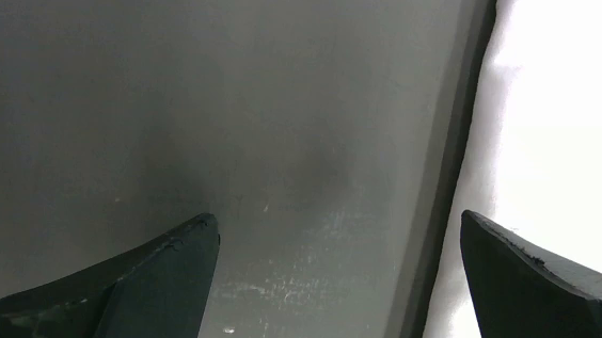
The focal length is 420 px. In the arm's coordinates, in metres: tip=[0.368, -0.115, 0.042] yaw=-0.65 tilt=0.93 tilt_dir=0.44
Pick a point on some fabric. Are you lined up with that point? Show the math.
Fabric: at (567, 165)
Going straight down, the gripper lands at: (303, 211)
Error right in the image ~ 0.122 m
Error up in the image ~ 0.016 m
Image right, in the arm's axes = (cos(yaw), sin(yaw)) = (cos(-0.65), sin(-0.65)) = (0.796, -0.605)
Image up, in the arm's axes = (-sin(yaw), cos(yaw)) = (0.605, 0.796)
Move = error right * image right + error up * image up = 0.122 * (0.796, -0.605) + 0.016 * (0.605, 0.796) = (0.107, -0.061) m
New position = tip + move = (0.368, -0.115) + (0.107, -0.061) = (0.475, -0.176) m
Length of the move = sqrt(0.107**2 + (-0.061)**2) = 0.123 m
Lined up (within 0.02 m)? 0.123 >= 0.02, so no
